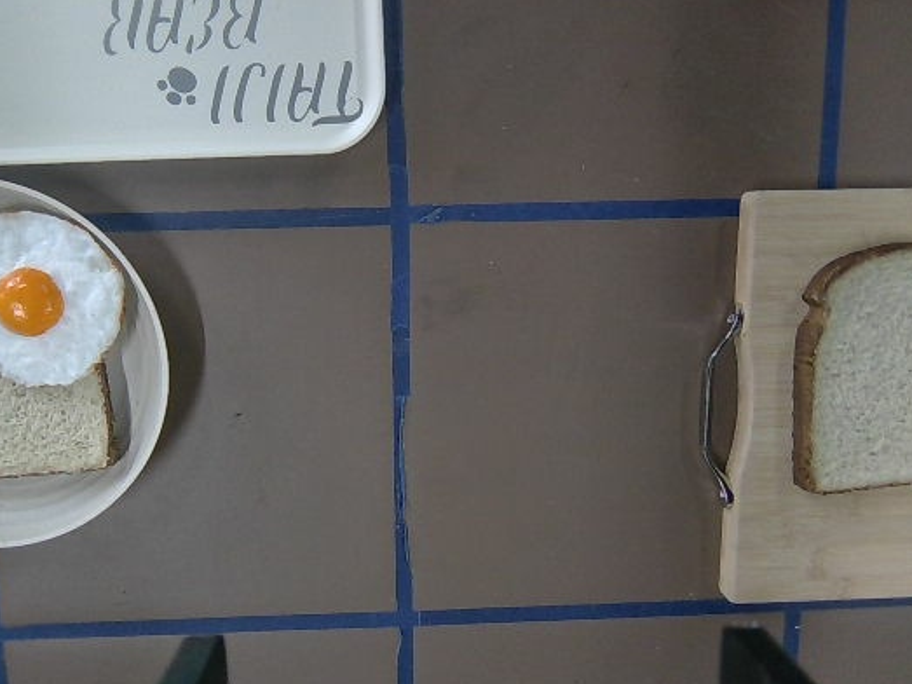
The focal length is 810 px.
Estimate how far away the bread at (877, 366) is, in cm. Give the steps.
Real size ≈ 13.5 cm
Endpoints: (877, 246), (877, 485)
Size in pixels = 485 - 246 = 239 px
Depth = focal length × real size / size in pixels = 810 × 13.5 / 239 = 45.8 cm
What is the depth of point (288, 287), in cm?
45.0
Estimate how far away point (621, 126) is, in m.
0.441
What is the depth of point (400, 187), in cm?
44.2
